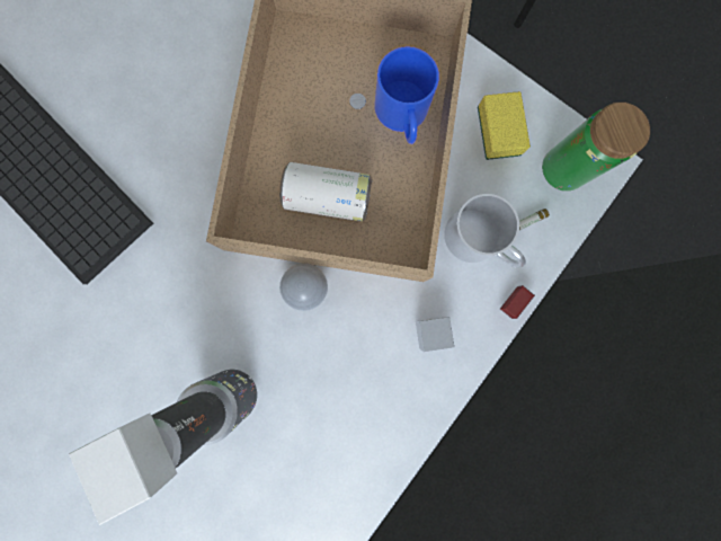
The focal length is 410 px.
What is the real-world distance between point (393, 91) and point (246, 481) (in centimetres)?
61.2

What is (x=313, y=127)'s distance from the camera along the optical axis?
631 millimetres

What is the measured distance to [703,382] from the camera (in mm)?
569

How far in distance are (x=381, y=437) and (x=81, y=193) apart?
56.0 centimetres

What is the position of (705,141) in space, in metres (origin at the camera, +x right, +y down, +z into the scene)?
(1.279, -0.478, 1.525)

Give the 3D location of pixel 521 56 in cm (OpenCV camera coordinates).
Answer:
(60.4, -80.3, 154.9)

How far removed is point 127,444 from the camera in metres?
0.303

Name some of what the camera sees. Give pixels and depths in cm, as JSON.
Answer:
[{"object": "mug", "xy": [484, 231], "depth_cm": 61.7}, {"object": "ball", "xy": [303, 286], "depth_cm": 54.1}, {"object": "cube", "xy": [435, 334], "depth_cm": 56.1}, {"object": "jar", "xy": [596, 147], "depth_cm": 50.1}]

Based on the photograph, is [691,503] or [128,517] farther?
[128,517]

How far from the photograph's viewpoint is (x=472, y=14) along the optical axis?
156.4cm

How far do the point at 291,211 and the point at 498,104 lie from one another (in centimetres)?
34.5

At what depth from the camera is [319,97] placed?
0.636 m

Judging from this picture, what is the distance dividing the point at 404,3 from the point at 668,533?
75.8cm

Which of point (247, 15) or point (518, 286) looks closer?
point (518, 286)

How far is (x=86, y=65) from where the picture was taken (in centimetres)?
63.9

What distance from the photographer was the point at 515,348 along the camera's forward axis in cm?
121.7

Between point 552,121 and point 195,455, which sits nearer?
point 195,455

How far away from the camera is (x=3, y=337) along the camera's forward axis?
59.2cm
